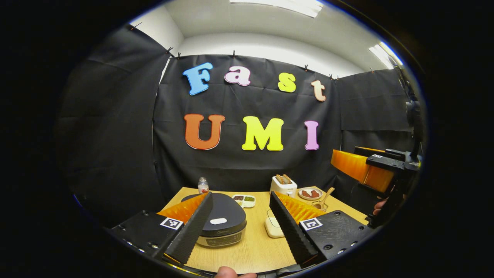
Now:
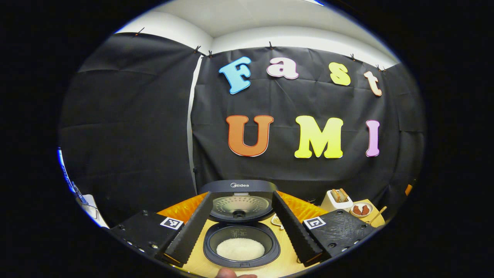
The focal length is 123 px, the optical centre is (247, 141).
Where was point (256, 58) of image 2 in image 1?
[218, 64]
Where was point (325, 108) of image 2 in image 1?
[269, 110]
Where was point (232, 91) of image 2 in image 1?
[192, 92]
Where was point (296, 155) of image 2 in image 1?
[243, 148]
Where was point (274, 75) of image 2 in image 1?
[230, 81]
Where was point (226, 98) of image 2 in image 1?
[185, 98]
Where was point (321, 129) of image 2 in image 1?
[264, 127]
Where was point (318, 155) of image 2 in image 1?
[261, 148]
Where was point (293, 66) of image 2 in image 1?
[248, 75]
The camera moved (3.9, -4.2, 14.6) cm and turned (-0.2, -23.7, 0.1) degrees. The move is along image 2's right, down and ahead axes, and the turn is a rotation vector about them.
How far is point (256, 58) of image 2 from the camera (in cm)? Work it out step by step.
Match in image 1: (218, 64)
Lens distortion: too large to triangulate
Estimated depth ~ 74.5 cm
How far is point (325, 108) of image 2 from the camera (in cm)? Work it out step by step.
Match in image 1: (269, 110)
Lens distortion: too large to triangulate
Estimated depth ~ 63.7 cm
